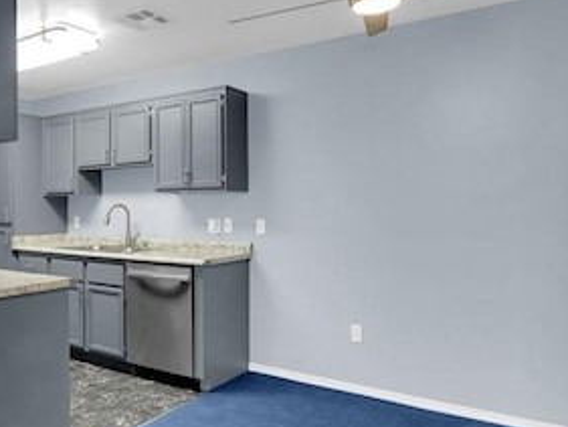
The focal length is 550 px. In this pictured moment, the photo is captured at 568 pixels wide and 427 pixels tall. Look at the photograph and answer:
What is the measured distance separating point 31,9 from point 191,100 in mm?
1494

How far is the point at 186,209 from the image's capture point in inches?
181

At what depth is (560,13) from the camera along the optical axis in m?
3.33

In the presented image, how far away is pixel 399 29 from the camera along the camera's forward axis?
3762 mm

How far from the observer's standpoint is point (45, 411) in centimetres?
251

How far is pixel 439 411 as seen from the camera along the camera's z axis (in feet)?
12.0

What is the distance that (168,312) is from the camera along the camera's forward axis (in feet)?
12.7

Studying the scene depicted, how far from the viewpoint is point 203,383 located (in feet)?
12.4

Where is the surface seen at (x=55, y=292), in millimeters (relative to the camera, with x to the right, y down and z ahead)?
(-1136, 392, 2579)

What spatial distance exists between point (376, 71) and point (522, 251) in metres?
1.43

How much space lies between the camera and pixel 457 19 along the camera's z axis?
3584mm

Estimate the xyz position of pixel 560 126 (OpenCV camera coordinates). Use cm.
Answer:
(147, -48, 335)

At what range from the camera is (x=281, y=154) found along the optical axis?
13.8 feet

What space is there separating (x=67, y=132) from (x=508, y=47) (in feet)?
11.9

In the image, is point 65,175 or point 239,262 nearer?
point 239,262

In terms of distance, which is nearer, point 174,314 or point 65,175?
point 174,314

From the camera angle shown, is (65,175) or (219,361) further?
(65,175)

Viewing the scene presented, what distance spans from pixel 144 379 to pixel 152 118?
2069 millimetres

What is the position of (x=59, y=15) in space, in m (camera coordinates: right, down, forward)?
(-1.34, -1.18, 3.09)

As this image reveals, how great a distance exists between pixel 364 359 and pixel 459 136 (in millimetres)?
1569

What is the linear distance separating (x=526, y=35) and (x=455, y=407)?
7.30ft
